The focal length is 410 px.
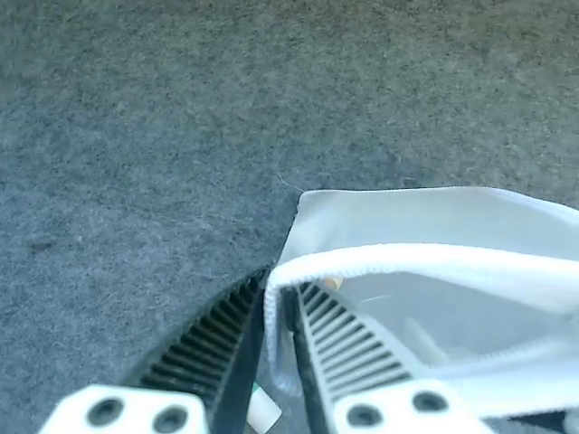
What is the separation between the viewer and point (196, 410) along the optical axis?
0.074 meters

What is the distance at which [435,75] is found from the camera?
0.312 metres

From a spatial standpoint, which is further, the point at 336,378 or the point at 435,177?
the point at 435,177

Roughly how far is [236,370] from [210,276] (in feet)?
0.604

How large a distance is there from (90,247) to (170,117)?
0.106 meters

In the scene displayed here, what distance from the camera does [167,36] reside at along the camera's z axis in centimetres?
31.1

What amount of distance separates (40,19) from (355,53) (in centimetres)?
24.1

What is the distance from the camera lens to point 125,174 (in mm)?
287

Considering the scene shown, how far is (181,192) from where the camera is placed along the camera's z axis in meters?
0.285

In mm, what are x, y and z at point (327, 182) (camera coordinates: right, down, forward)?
(29, -27, 291)

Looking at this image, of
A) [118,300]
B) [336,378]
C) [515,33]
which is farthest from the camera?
[515,33]

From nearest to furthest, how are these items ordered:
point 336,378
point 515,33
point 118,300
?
point 336,378
point 118,300
point 515,33

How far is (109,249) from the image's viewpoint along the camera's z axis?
0.903 ft

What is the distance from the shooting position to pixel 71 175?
0.936 ft

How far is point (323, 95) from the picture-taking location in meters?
0.305

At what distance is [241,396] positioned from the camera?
0.098m

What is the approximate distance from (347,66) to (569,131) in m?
0.172

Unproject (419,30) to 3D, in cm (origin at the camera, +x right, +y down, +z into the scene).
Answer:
(10.3, -14.8, 32.0)

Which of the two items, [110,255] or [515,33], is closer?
[110,255]

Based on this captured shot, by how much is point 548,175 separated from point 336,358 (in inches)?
11.06

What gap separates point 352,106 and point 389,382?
252 mm

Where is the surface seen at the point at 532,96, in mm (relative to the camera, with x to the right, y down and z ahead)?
(186, -94, 311)

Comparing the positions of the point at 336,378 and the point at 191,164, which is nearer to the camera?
the point at 336,378
